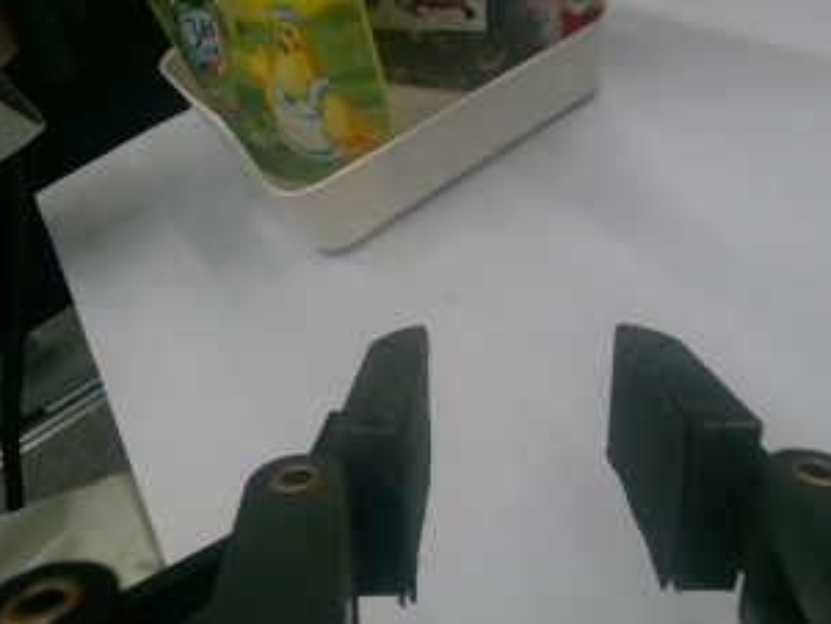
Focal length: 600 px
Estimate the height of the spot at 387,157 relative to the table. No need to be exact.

It's 4 centimeters up.

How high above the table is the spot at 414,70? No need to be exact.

It's 5 centimeters up.

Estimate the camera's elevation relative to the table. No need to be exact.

It's 21 centimeters up.

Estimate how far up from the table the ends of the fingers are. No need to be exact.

The drop is 12 centimeters.

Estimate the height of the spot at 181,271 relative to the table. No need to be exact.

It's 0 centimeters up.

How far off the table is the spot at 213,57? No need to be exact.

Its height is 10 centimeters.

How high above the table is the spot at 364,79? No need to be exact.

Its height is 8 centimeters.

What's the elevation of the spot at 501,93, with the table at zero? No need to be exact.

It's 4 centimeters up.

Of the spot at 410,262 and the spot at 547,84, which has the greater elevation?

The spot at 547,84 is higher.

